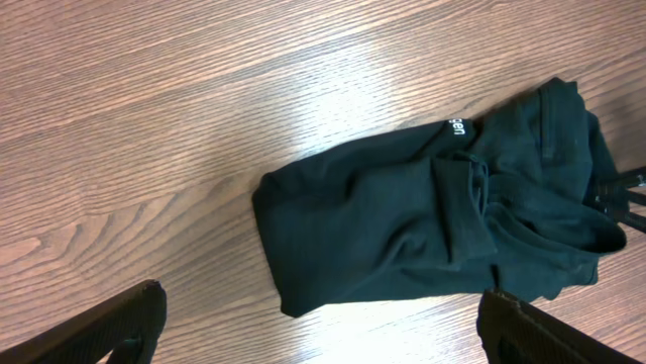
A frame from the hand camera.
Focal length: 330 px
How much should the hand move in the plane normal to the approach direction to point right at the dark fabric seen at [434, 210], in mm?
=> In the end effector's frame, pointing the fingers straight at the dark fabric seen at [434, 210] calls for a shift of 95 millimetres right and 73 millimetres down.
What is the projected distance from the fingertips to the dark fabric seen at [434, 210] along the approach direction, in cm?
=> 17.2 centimetres ahead.
